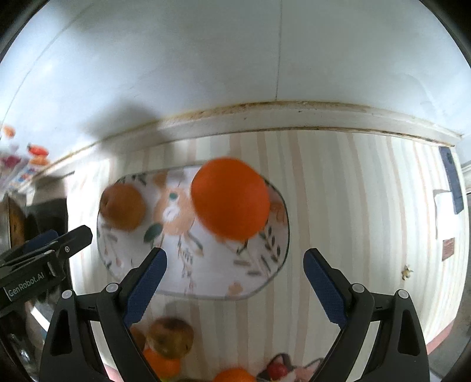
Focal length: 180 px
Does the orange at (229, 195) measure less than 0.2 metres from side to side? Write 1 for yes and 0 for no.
1
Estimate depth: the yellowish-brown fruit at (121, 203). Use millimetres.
About 192 millimetres.
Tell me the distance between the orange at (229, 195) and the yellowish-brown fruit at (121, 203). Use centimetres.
About 13.9 centimetres.
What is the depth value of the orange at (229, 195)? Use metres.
About 0.154 metres.
